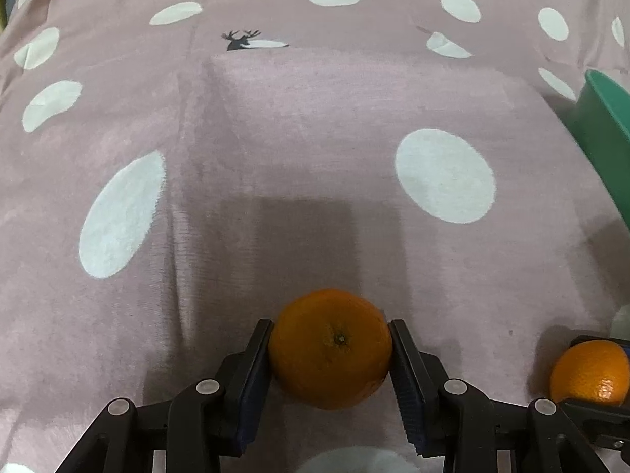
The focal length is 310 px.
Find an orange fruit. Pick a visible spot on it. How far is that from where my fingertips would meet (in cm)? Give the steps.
Where the fingertips would meet: at (331, 328), depth ≈ 13.1 cm
Orange fruit: at (330, 340), depth ≈ 9.3 cm
Forward = object depth - fingertip depth = 9.3 - 13.1 = -3.8 cm
Right of the fingertips ≈ 0.0 cm
Down from the fingertips ≈ -0.6 cm
Total distance = sqrt(forward^2 + right^2 + down^2) = sqrt((-3.8)^2 + 0.0^2 + (-0.6)^2) = 3.8 cm
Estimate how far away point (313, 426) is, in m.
0.114
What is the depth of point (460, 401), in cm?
7.1
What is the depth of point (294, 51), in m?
0.187
